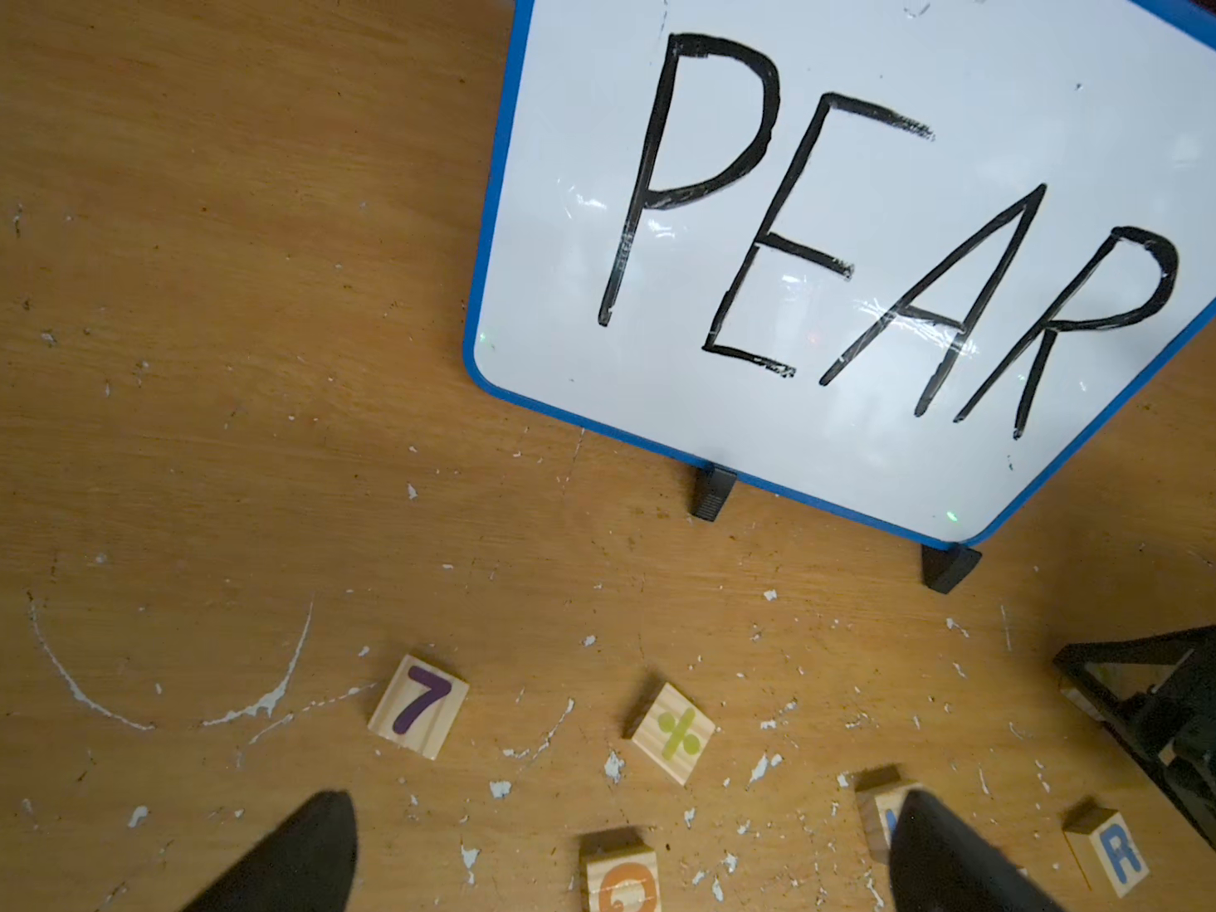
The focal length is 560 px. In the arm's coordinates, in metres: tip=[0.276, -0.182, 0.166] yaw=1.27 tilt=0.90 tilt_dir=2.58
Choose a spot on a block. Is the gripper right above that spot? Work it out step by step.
Block: at (422, 699)
Where the gripper would land: (486, 773)
Offset right in the image ≈ -0.029 m
Offset up in the image ≈ 0.026 m
Image right, in the arm's axes = (cos(yaw), sin(yaw)) = (cos(1.27), sin(1.27)) = (0.296, 0.955)
Image up, in the arm's axes = (-sin(yaw), cos(yaw)) = (-0.955, 0.296)
Move = offset right × image right + offset up × image up = -0.029 × (0.296, 0.955) + 0.026 × (-0.955, 0.296) = (-0.033, -0.020) m
Target = tip + move = (0.276, -0.182) + (-0.033, -0.020) = (0.243, -0.202) m
Length of the move = √((-0.033)² + (-0.020)²) = 0.039 m
Lined up (within 0.02 m)? 0.039 ≥ 0.02, so no
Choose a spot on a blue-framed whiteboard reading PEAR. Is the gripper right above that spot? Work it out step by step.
Blue-framed whiteboard reading PEAR: at (859, 236)
Where the gripper would land: (486, 773)
Offset right in the image ≈ 0.118 m
Offset up in the image ≈ 0.185 m
Image right, in the arm's axes = (cos(yaw), sin(yaw)) = (cos(1.27), sin(1.27)) = (0.296, 0.955)
Image up, in the arm's axes = (-sin(yaw), cos(yaw)) = (-0.955, 0.296)
Move = offset right × image right + offset up × image up = 0.118 × (0.296, 0.955) + 0.185 × (-0.955, 0.296) = (-0.142, 0.167) m
Target = tip + move = (0.276, -0.182) + (-0.142, 0.167) = (0.134, -0.015) m
Length of the move = √((-0.142)² + 0.167²) = 0.219 m
Lined up (within 0.02 m)? 0.219 ≥ 0.02, so no
